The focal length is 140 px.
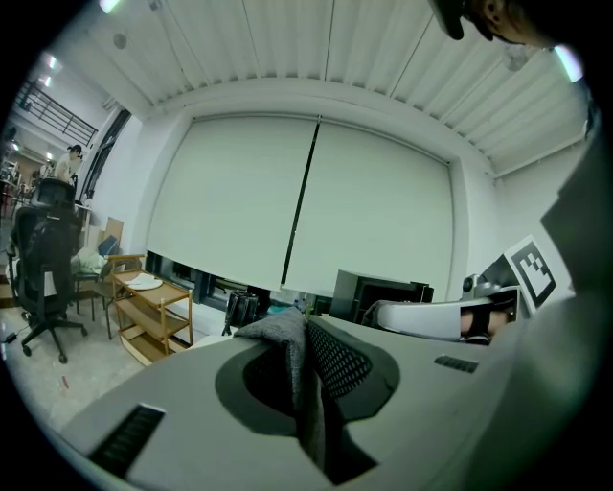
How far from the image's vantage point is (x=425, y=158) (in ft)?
4.158

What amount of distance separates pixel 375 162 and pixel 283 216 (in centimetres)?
105.5

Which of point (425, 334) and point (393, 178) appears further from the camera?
point (393, 178)

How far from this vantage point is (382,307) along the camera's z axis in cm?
12.1

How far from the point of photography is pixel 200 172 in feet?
4.001

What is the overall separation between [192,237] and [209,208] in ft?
1.041

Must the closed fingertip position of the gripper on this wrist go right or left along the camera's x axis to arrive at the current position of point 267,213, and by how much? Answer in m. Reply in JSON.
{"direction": "left", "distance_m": 0.339}

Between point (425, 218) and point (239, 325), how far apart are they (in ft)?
6.496

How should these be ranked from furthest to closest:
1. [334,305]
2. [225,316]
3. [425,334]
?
1. [225,316]
2. [334,305]
3. [425,334]

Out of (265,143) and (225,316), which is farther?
(265,143)

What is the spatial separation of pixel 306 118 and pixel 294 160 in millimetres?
586

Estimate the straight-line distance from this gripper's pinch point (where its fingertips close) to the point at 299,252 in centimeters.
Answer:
106.2

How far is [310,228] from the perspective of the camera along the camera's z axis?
118.5cm

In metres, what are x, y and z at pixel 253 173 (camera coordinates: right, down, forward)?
(-0.496, -0.673, 1.217)

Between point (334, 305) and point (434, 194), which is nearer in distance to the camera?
point (334, 305)

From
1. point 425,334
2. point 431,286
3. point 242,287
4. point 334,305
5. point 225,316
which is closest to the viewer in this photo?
point 425,334

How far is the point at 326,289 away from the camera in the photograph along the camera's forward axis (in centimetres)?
114.9

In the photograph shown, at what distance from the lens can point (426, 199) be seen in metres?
1.225

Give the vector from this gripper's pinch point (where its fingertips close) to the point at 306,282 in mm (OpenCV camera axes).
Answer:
(-14, 248, 1042)

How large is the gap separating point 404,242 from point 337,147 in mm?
1116

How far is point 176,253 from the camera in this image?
1154 millimetres

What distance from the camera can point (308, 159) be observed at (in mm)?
1237

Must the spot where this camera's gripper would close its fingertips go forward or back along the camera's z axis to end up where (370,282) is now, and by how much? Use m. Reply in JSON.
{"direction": "forward", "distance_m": 0.481}

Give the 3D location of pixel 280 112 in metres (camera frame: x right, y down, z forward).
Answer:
(-0.293, -1.464, 1.247)

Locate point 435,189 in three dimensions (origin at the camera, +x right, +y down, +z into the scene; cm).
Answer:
(143.5, -62.6, 123.8)

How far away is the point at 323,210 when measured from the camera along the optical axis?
1.198m

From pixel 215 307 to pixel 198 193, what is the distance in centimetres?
114.9
